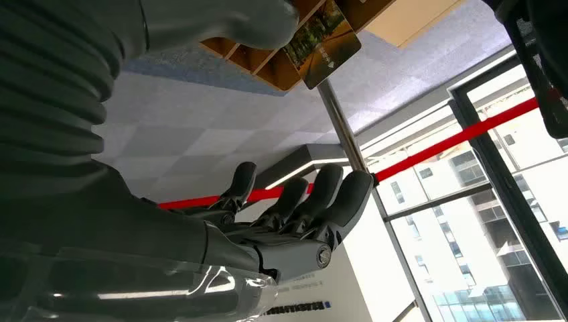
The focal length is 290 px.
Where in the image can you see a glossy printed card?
(321, 43)

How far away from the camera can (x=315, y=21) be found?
205mm
